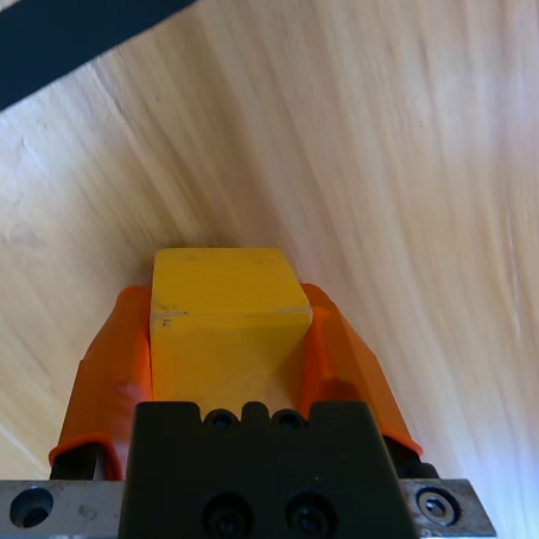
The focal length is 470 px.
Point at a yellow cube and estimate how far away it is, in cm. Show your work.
Location: (232, 312)
Edge pixels: (151, 332), (305, 332)
Apparent size = 305 - 151 = 154 px
Real size ≈ 3.9 cm
Depth = focal length × real size / apparent size = 470 × 3.9 / 154 = 11.9 cm
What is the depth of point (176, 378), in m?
0.12
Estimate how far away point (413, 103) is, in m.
0.14
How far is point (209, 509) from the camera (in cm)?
6.6
